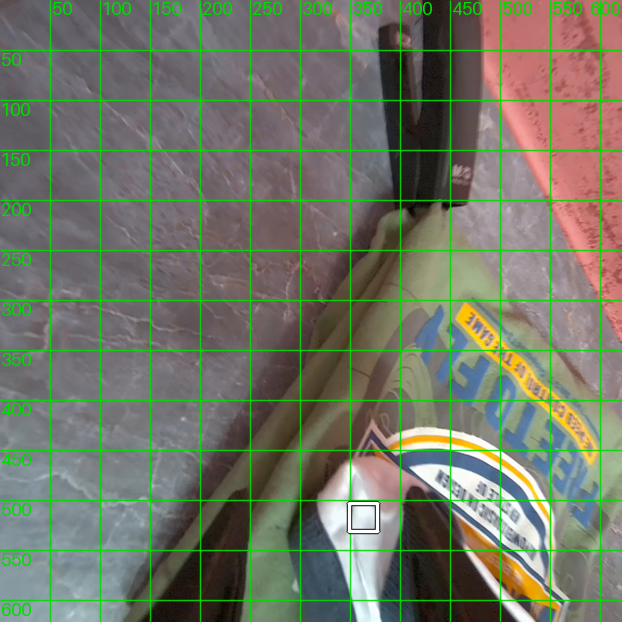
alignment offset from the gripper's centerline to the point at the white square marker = right: 1.3 cm, then down: 2.0 cm
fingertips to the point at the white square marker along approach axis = 1.1 cm
